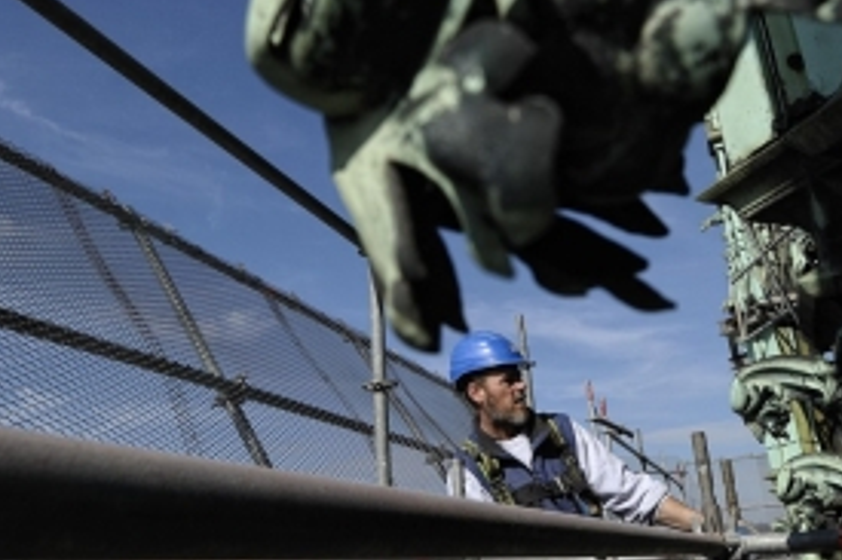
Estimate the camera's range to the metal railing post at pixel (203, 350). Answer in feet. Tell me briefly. Estimated at 11.7 feet.
